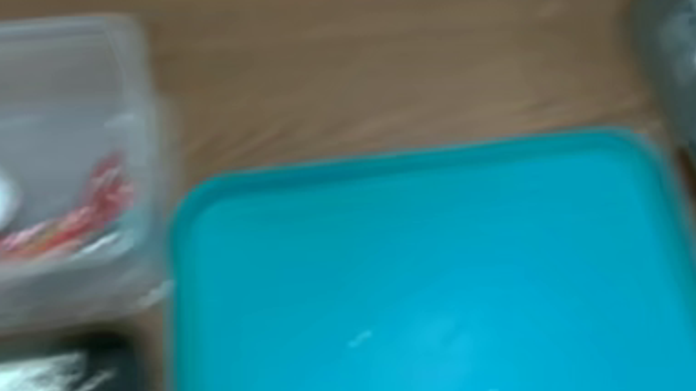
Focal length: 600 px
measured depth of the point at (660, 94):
52.6 centimetres
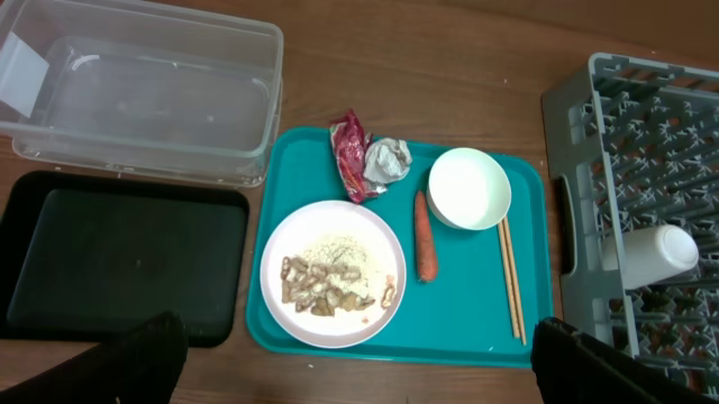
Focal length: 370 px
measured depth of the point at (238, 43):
48.8 centimetres
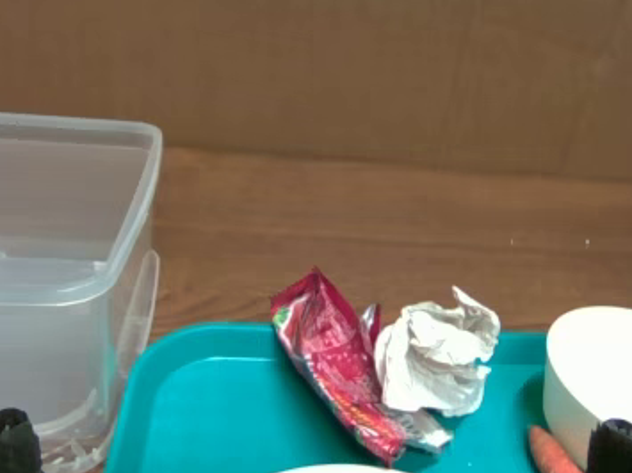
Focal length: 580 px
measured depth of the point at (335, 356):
31.7 centimetres
